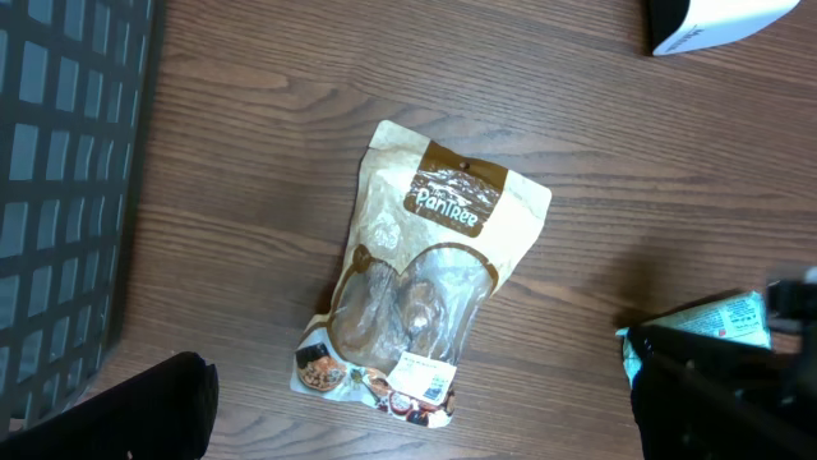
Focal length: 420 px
gripper opening for the white label at (421, 377) (millimetres): 46
point-to-point distance the white label at (421, 377)–the brown snack pouch at (449, 211) (millimetres): 133
